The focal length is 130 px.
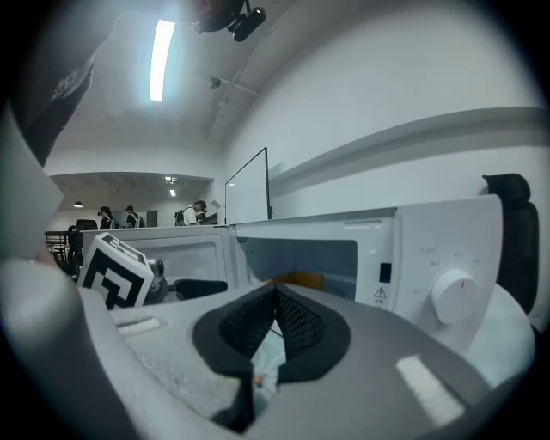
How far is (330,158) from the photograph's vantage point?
91.3 centimetres

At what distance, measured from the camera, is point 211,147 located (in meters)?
2.66

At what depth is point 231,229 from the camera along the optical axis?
34.0 cm

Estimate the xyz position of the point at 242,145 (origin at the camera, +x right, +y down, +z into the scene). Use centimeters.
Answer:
(-54.2, -120.5, 193.6)

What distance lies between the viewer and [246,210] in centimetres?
144.7

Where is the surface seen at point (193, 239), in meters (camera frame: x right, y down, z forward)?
(-0.188, 0.047, 0.267)

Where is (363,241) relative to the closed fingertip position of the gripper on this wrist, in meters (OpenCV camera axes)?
(0.105, -0.028, 0.023)

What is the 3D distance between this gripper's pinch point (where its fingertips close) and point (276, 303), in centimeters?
2.1

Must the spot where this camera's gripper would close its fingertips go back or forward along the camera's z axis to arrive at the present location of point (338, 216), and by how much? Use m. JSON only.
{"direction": "forward", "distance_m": 0.043}

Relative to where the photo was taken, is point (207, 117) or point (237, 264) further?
point (207, 117)

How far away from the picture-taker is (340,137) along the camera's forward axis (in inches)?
29.09

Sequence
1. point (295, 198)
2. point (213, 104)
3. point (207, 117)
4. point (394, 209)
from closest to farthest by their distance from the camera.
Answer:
point (394, 209)
point (295, 198)
point (213, 104)
point (207, 117)

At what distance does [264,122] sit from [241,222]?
1.32 m

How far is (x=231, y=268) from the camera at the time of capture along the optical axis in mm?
324

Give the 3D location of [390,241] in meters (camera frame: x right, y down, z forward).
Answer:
(0.119, 0.023, 0.108)

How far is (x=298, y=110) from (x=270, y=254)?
1.30m

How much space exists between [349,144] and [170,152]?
10.486 feet

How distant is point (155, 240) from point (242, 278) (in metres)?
0.24

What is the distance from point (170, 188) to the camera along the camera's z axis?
4487 mm

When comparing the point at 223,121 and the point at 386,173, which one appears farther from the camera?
the point at 223,121

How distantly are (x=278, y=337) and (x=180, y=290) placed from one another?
0.25m

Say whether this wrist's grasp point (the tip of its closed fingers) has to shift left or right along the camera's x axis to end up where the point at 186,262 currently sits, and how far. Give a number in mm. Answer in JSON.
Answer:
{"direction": "left", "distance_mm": 202}

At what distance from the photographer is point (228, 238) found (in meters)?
0.33

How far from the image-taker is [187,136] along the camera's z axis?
2.32m

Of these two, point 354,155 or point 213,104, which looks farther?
point 213,104

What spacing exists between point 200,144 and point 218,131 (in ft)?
1.70

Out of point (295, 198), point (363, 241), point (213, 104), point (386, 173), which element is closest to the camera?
point (363, 241)
